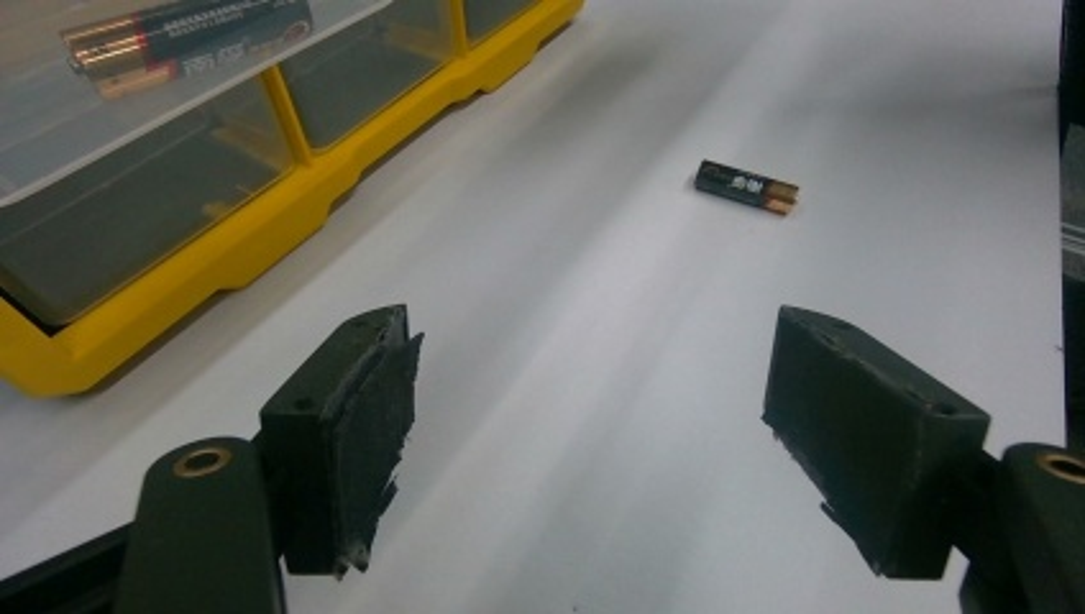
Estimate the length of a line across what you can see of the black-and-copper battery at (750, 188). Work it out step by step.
Physical size ≈ 4.8 cm
Edge pixels: (699, 174), (795, 201)
Size in the image = sqrt((795 - 699)^2 + (201 - 174)^2) = 100 px
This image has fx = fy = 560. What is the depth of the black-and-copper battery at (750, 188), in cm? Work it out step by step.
Depth = focal length * physical size / size in the image = 560 * 4.8 / 100 = 26.9 cm
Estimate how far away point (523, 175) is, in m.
0.296
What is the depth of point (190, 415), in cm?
20.6
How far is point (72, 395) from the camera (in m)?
0.211
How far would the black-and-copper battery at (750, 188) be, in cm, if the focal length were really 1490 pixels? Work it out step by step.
Depth = focal length * physical size / size in the image = 1490 * 4.8 / 100 = 71.5 cm
